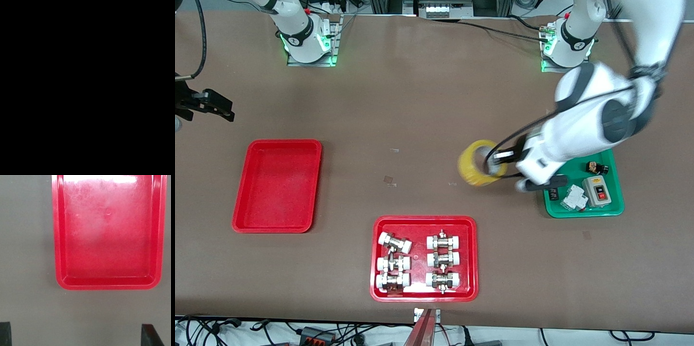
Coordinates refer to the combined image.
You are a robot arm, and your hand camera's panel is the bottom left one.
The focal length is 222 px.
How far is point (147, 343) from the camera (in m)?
0.128
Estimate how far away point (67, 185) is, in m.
0.537
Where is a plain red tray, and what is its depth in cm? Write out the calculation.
Pixel: (108, 219)
Edge pixels: (53, 220), (164, 219)
Size in pixels = √((164 − 53)² + (220 − 219)²) = 111 px
Actual size ≈ 26.1 cm
Distance = focal length × actual size / size in pixels = 222 × 26.1 / 111 = 52.2 cm
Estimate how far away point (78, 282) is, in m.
0.567
